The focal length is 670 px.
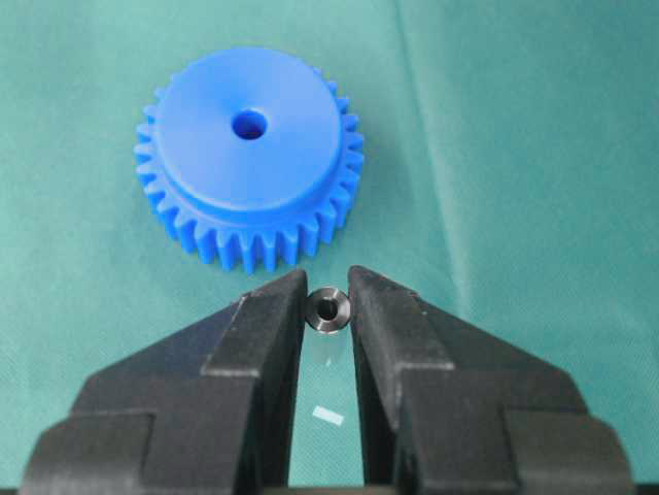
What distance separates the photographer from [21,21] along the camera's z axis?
281 millimetres

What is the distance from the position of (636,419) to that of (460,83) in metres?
0.15

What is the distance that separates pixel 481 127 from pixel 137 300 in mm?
158

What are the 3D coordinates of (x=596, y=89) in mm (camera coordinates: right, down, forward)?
(120, -74, 296)

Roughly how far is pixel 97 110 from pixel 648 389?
23.9 centimetres

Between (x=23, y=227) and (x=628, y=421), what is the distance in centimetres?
23.5

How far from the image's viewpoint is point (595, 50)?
30.1 cm

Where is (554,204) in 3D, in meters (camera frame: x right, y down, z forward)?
(0.093, -0.021, 0.273)

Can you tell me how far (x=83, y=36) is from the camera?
28.2cm

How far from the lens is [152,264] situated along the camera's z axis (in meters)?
0.25

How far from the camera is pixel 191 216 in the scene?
0.21 meters

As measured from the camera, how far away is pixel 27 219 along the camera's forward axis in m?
0.25

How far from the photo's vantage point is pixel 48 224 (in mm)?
250

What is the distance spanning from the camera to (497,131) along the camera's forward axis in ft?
0.94

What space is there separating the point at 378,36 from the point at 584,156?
0.10 m

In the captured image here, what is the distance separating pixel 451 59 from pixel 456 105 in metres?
0.02

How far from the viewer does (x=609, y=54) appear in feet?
0.99

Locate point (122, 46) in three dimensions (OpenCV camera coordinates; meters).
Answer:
(-0.085, -0.088, 0.281)
